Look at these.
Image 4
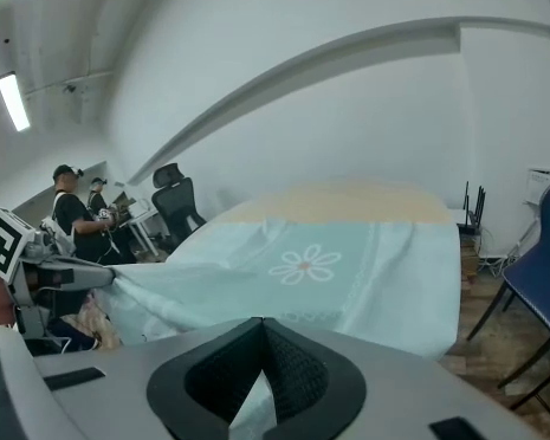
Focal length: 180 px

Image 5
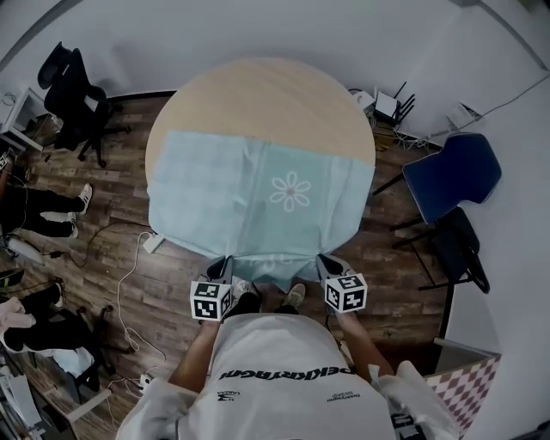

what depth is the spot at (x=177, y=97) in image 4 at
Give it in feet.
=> 4.5 ft.
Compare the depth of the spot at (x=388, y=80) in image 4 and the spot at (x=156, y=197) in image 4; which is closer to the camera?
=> The spot at (x=388, y=80) in image 4.
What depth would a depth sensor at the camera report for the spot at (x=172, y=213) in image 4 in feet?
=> 5.2 ft.
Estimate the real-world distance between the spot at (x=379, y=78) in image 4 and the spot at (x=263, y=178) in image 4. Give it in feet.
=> 3.7 ft.
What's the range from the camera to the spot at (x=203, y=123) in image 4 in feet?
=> 5.2 ft.
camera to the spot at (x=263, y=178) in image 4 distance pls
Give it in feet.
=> 5.2 ft.
